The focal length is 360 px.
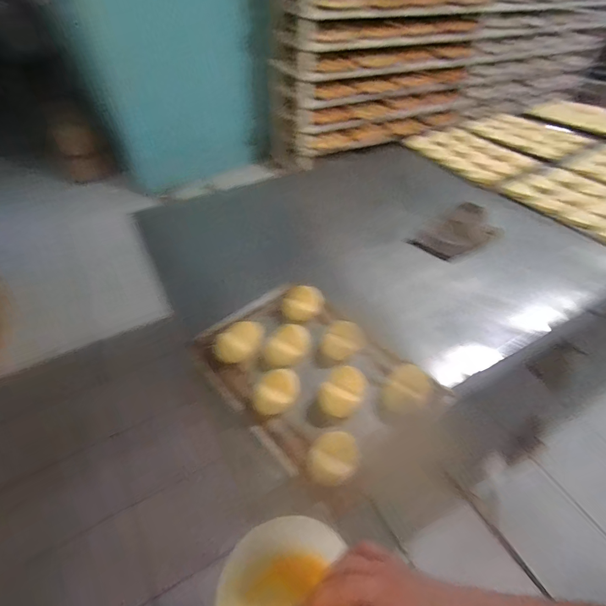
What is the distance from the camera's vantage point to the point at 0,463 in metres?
1.340

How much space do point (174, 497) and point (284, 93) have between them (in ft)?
7.960

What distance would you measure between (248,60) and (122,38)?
29.74 inches

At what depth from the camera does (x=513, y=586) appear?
3.759 feet

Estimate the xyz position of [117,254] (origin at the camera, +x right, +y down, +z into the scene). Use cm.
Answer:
(-130.1, -33.7, 253.8)

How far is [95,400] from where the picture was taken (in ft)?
5.390

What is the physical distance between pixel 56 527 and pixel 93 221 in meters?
1.892

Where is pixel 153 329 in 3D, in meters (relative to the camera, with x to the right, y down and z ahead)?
(-0.757, 0.133, 1.836)

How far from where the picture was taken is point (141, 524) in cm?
140.6

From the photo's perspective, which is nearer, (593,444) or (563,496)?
(563,496)

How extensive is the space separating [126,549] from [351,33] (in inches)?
113.58

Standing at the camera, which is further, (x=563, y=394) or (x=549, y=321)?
(x=563, y=394)

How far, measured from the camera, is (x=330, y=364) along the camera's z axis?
2.464 ft

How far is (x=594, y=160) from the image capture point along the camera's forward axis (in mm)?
1305

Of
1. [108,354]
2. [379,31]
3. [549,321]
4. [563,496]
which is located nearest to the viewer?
[549,321]

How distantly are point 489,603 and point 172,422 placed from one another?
1.579m

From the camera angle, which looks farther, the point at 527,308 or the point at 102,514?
the point at 102,514

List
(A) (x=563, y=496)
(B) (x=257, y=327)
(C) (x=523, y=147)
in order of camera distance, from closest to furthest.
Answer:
(B) (x=257, y=327) → (A) (x=563, y=496) → (C) (x=523, y=147)

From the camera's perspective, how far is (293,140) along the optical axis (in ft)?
8.518

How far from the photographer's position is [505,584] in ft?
3.745

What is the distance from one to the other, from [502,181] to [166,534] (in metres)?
1.814

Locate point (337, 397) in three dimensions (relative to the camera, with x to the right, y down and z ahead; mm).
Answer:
(64, 177, 679)

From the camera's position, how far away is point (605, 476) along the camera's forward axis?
1.416m
